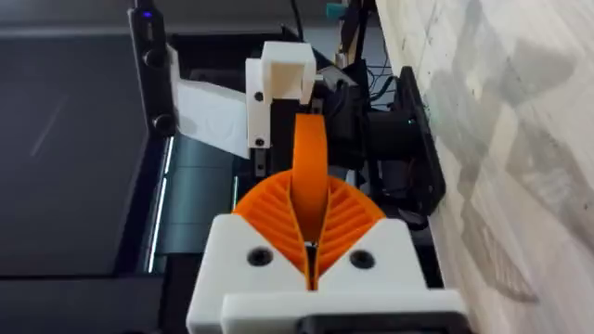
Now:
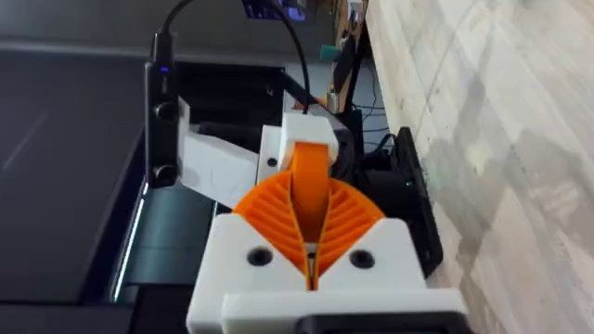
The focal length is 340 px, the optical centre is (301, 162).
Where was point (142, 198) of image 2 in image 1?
[164, 176]
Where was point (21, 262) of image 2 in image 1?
[58, 239]
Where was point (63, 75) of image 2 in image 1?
[75, 59]
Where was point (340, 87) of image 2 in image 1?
[348, 46]
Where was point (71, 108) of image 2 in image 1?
[86, 90]
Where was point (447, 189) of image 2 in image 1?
[448, 121]
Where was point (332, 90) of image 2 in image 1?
[341, 50]
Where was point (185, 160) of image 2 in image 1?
[180, 108]
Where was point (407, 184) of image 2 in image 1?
[409, 122]
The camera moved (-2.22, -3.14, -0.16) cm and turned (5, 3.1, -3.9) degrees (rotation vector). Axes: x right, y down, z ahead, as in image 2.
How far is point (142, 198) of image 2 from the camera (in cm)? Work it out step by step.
In image 1: (164, 176)
Lens distortion: small
Without the rotation = (164, 176) rotated by (-5, -3.1, 3.9) degrees = (139, 196)
Parallax in x = 139 - 142 = -3 px, too small to triangulate
Depth by eye ≈ 277.5 cm
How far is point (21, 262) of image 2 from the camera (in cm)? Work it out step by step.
In image 1: (58, 239)
Lens distortion: small
Without the rotation = (58, 239) rotated by (-5, -3.1, 3.9) degrees = (17, 256)
Parallax in y = 256 - 262 = -6 px, too small to triangulate
Depth by eye ≈ 203.8 cm
